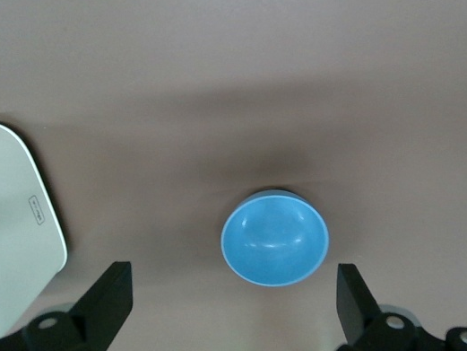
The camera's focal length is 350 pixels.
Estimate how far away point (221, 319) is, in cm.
54.4
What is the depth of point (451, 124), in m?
0.44
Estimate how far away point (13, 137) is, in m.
0.42
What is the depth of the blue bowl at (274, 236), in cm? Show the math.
Actual size ≈ 12.8 cm
Opposite edges: (239, 275), (310, 205)
Apparent size = √((310 - 239)² + (275 - 205)²) = 100 px
Distance = focal length · actual size / apparent size = 350 · 12.8 / 100 = 44.8 cm
